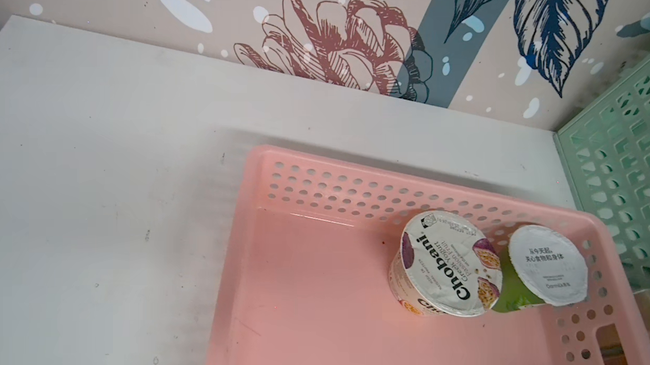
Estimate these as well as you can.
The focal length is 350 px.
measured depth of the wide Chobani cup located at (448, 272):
30.9 centimetres.
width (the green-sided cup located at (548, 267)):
7.6 centimetres.
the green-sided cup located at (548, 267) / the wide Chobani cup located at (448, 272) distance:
9.0 centimetres.
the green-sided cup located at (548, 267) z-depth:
31.2 centimetres.
